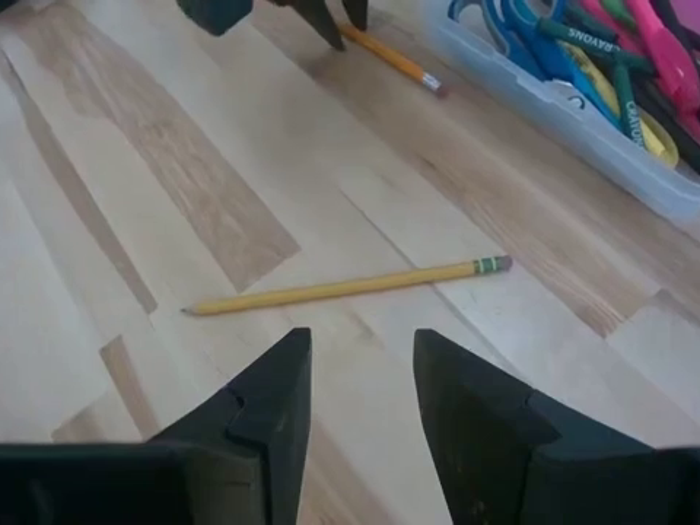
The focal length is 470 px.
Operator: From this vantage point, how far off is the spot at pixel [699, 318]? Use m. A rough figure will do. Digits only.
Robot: 0.25
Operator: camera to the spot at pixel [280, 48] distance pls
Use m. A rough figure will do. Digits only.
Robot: 0.37
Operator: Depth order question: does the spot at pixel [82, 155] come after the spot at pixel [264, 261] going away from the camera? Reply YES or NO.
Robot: YES
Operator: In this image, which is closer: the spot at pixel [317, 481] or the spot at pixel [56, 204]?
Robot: spot at pixel [317, 481]
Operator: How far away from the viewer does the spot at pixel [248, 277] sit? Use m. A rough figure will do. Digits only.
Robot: 0.28
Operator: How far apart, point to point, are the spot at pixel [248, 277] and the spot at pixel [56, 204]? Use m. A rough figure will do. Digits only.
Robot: 0.16
